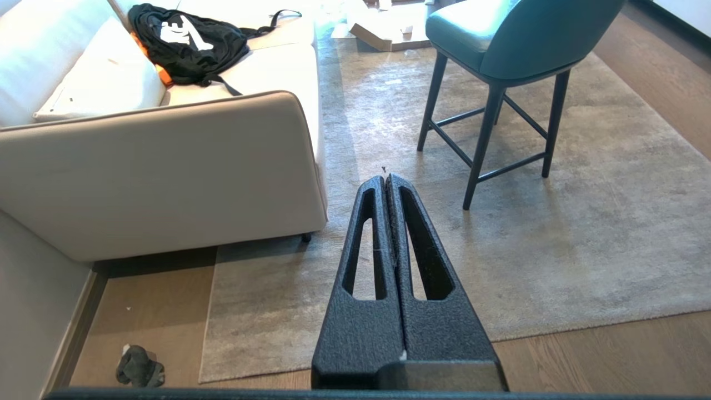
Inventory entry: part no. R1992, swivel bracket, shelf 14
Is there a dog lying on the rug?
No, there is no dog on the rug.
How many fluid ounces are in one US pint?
There are 16 US fluid ounces in one US pint.
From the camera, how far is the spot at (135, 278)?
roughly 4.2 feet
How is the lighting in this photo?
Bright, especially toward the top
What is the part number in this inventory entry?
The part number is R1992.
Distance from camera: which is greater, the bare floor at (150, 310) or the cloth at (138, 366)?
the bare floor
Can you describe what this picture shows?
A black two-fingered gripper points into a room with a light sofa, a blue-green bar stool and a greyish rug on a wooden floor.
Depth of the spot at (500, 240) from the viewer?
roughly 4.2 feet
